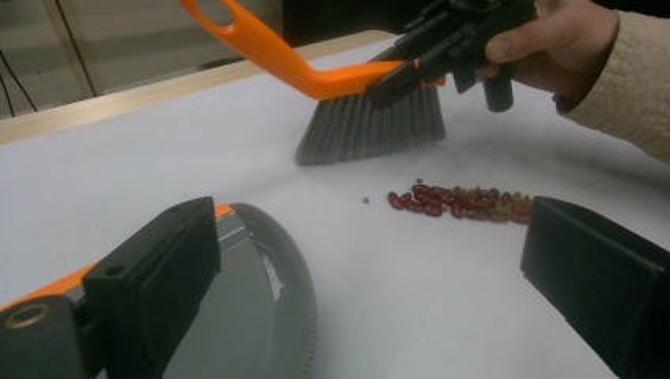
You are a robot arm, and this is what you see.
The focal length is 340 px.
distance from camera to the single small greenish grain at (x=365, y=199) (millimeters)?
264mm.
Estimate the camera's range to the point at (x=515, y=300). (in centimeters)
20.3cm.
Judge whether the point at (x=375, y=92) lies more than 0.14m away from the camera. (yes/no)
Yes.
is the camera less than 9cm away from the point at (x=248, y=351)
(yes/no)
No.
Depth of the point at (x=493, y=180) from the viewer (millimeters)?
294mm.
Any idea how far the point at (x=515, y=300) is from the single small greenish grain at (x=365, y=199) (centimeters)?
11.9cm.
